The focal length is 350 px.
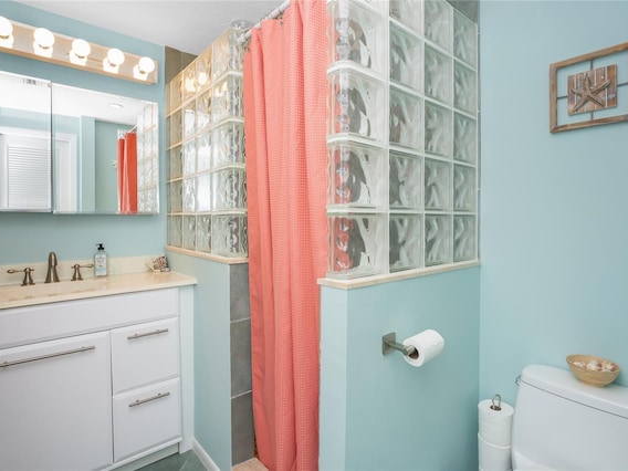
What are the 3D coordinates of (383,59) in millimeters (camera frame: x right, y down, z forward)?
(231, -588, 1158)

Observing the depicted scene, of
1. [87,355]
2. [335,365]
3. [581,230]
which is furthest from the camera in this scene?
[87,355]

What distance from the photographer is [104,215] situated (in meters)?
2.12

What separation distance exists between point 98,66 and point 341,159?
1810mm

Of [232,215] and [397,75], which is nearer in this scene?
[397,75]

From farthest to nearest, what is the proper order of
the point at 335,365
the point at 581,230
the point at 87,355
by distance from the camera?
the point at 87,355
the point at 581,230
the point at 335,365

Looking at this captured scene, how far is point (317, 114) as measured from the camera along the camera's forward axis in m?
1.19

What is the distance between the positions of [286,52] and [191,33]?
3.70 feet

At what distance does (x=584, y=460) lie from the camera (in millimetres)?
1098

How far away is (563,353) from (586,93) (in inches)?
37.7

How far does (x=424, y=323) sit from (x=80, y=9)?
238 cm

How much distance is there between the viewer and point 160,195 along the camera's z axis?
7.59 ft

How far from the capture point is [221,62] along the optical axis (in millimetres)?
1692

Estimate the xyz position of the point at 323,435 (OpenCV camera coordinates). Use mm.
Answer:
(30, 632, 1102)

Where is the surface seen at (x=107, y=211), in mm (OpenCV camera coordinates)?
(-1229, -142, 2095)

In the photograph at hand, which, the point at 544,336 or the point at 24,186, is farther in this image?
the point at 24,186

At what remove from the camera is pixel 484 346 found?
5.12ft

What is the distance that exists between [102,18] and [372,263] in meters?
2.10

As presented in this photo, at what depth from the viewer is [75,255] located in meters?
2.04

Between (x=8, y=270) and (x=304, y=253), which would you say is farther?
(x=8, y=270)

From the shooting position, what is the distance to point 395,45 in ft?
3.96

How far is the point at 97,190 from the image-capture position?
2.07m

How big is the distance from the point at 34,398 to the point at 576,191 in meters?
2.31
